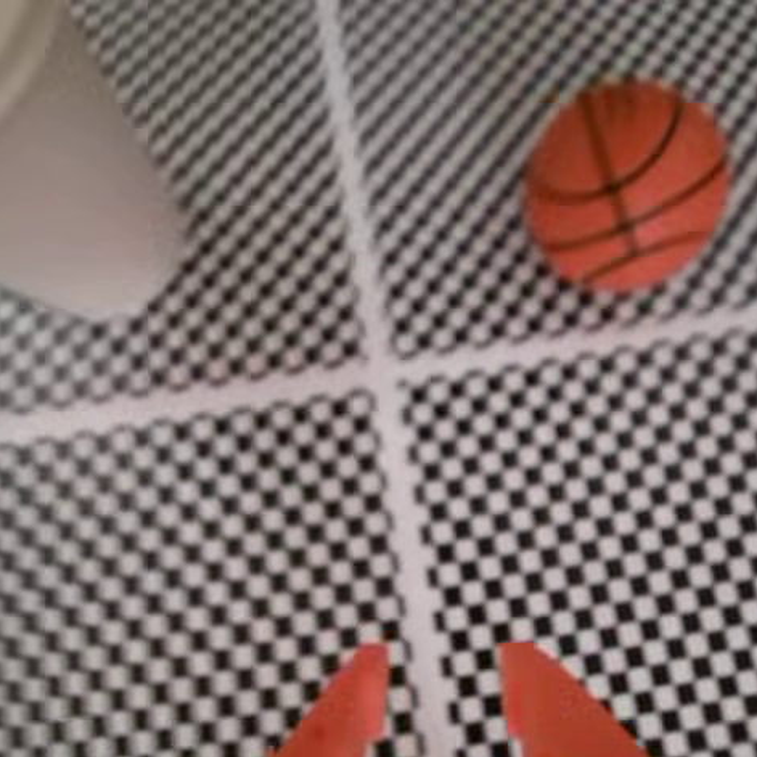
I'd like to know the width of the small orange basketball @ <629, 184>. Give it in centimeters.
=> About 5.4cm across.
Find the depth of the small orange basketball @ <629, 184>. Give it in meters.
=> Roughly 0.143m.
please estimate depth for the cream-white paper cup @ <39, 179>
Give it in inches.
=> 4.8in, roughly.
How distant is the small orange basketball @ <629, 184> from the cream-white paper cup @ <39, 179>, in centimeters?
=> Roughly 13.8cm.
